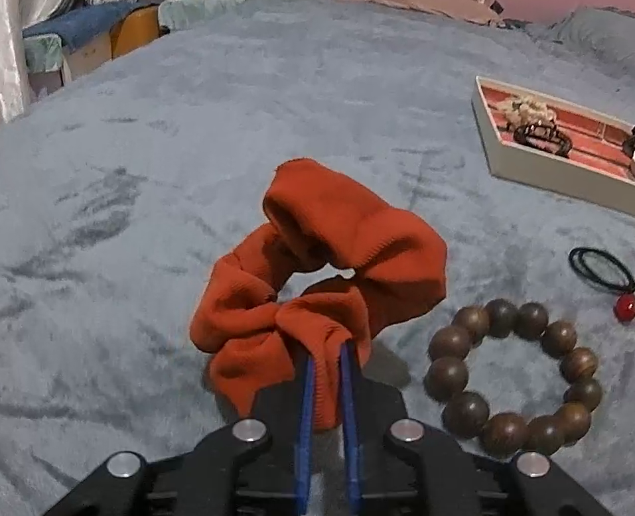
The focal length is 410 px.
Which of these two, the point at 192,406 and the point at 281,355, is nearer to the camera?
the point at 281,355

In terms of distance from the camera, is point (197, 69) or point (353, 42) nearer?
point (197, 69)

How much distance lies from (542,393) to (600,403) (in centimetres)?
3.6

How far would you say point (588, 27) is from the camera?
3.876 feet

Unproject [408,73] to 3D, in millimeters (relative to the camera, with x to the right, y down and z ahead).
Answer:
(138, -282, 569)

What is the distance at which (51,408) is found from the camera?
144mm

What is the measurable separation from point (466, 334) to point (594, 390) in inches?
2.90

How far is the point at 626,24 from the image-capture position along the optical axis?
1.12 metres

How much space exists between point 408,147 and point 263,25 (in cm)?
61.2

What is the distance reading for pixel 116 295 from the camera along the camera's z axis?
19.9cm

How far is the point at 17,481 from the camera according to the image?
0.374ft

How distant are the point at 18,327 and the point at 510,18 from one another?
78.99 inches

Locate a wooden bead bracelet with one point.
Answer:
(513,383)

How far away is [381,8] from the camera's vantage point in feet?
3.81

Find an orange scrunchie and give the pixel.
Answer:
(324,267)

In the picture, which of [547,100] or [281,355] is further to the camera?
[547,100]

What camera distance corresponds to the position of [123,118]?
0.37 m

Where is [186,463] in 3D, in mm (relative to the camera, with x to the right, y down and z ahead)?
(-24, 37, 65)

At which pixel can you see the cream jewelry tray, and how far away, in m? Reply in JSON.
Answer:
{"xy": [600, 191], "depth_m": 0.305}

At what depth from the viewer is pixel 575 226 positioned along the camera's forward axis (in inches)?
11.05
